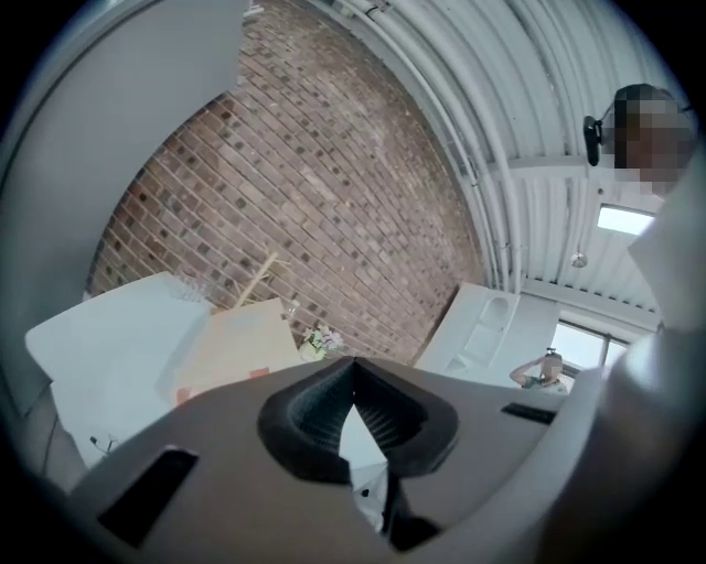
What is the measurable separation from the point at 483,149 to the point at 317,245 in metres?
1.62

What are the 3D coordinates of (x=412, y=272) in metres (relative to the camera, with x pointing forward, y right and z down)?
(1.161, 0.425, -0.042)

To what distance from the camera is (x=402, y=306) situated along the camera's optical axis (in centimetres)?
118.0

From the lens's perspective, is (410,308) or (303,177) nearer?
(303,177)

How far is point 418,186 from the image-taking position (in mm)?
1034

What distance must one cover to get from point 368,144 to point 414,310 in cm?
118.2

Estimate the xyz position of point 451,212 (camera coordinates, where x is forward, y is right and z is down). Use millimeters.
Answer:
(1295, 874, -589)

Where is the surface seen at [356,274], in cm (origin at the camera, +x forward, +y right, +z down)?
(92.4, 2.2, -2.0)

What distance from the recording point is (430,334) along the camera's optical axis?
1.50 meters

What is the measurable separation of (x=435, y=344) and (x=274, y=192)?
160.8cm

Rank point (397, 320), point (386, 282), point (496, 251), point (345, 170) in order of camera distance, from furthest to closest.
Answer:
point (496, 251), point (397, 320), point (386, 282), point (345, 170)

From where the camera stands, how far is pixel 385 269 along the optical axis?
40.27 inches

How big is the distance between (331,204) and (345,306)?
0.55 meters

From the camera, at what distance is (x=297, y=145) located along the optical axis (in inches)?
24.51

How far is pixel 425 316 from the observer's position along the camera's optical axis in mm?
1375

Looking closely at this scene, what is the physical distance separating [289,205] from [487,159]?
1677 millimetres

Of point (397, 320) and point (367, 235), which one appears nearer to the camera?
point (367, 235)

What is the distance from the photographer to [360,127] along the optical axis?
0.74m

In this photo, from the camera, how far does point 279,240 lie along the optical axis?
68.7cm

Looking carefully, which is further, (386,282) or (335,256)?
(386,282)

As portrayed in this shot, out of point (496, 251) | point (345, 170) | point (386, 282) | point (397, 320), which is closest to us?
point (345, 170)

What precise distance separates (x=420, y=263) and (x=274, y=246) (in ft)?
3.25

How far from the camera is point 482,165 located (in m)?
1.02
